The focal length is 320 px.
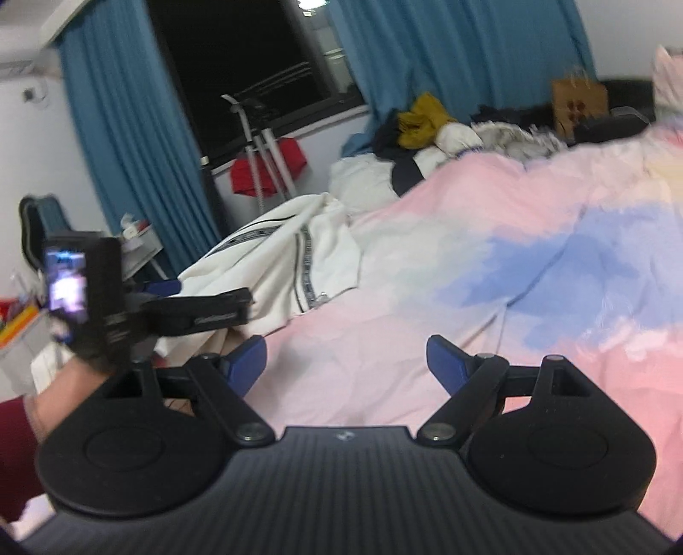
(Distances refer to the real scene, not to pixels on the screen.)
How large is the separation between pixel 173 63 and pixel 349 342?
214.6 centimetres

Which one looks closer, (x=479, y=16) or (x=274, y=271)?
(x=274, y=271)

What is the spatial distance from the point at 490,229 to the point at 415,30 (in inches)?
55.78

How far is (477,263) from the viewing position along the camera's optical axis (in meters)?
0.398

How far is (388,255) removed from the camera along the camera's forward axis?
46.8 cm

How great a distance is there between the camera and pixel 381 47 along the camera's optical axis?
1288 millimetres

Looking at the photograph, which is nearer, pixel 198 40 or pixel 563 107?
pixel 563 107

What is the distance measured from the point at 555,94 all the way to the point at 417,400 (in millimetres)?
1664

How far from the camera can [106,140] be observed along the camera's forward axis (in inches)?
62.79

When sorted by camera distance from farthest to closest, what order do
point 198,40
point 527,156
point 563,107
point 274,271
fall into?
point 198,40
point 563,107
point 527,156
point 274,271

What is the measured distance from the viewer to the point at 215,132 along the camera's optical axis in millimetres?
1742

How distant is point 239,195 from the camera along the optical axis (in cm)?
174.5

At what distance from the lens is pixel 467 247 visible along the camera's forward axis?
429 mm

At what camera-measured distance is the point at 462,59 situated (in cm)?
132.3

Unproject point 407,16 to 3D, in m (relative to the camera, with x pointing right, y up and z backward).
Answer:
(0.296, 1.289, -1.232)

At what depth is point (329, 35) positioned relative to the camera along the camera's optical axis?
4.854 ft

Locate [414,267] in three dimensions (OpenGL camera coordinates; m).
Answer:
(0.088, 0.002, -0.428)

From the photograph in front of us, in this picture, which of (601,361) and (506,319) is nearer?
(601,361)

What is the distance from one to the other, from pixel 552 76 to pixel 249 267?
1946 mm

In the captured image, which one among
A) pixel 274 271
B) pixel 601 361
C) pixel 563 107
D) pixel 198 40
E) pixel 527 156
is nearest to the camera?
pixel 601 361

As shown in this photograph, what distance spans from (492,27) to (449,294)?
5.604ft

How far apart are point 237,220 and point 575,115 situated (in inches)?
78.07

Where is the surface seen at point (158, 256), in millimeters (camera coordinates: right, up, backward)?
(-1301, 83, -1890)
